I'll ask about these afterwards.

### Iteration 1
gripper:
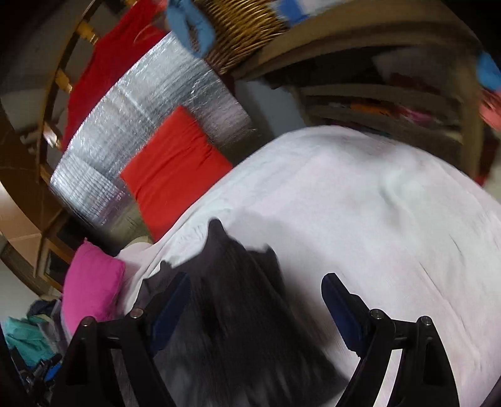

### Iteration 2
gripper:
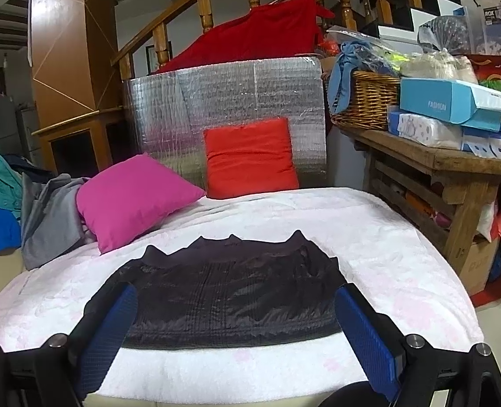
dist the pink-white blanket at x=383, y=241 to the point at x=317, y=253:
9 in
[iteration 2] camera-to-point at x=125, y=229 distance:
30 in
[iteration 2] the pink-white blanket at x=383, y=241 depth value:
26 in
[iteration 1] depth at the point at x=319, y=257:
9 in
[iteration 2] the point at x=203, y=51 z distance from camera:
45 in
